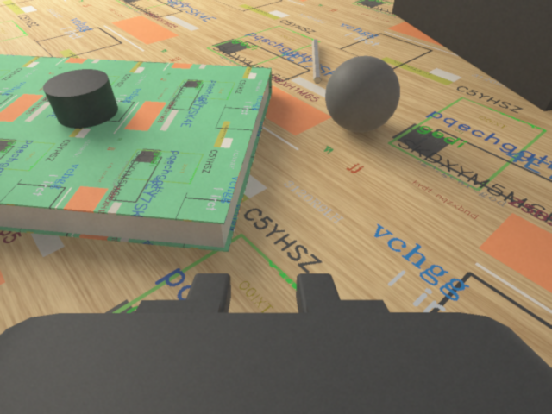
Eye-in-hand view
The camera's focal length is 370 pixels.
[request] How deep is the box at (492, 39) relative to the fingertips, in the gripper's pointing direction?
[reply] around 6.9 in
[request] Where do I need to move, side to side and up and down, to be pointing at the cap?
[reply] left: 3.6 in, up: 2.5 in
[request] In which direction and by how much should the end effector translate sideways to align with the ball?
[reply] right: 2.1 in
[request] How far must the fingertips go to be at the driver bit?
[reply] around 8.4 in
